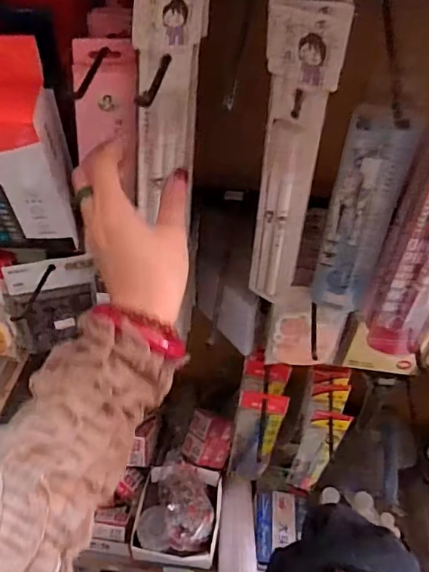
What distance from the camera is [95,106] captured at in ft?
1.297

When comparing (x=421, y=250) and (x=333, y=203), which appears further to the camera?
(x=333, y=203)

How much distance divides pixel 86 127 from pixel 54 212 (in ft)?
0.260

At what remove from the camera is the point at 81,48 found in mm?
375

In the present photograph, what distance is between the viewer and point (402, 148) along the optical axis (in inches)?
14.81

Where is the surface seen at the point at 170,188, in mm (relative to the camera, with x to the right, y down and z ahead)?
(-31, -68, 373)

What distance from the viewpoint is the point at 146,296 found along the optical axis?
0.330m

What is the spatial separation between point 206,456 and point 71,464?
550 millimetres

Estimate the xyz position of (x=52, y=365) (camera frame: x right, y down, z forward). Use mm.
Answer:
(-104, 51, 324)

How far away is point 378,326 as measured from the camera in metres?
0.448

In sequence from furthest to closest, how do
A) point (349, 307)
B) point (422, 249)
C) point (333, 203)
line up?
point (349, 307), point (333, 203), point (422, 249)

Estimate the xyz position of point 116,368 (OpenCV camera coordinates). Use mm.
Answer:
(-61, 52, 314)

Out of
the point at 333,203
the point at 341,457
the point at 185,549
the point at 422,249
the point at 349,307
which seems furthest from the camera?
the point at 341,457

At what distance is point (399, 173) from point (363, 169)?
27 mm

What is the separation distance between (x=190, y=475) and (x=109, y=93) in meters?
0.571

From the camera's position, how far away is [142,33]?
13.92 inches

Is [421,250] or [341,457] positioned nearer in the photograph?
[421,250]

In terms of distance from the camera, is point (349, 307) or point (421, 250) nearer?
point (421, 250)

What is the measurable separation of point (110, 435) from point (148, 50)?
25.8cm

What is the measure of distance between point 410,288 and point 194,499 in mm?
483

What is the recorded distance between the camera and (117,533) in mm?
759

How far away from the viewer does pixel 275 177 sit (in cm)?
38.3

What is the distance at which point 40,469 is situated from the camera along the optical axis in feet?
0.932
